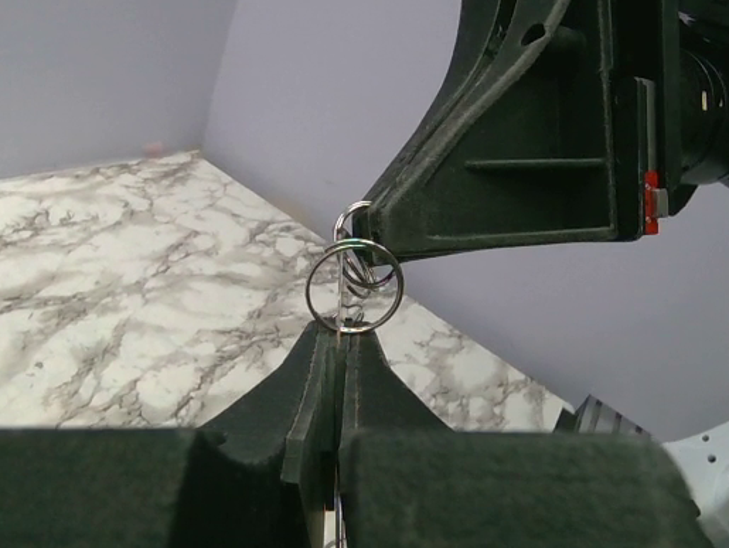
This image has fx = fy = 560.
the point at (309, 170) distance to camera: 87.5 cm
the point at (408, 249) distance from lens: 14.7 cm
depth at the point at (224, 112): 92.1 cm
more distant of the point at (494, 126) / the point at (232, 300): the point at (232, 300)
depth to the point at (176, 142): 91.2 cm
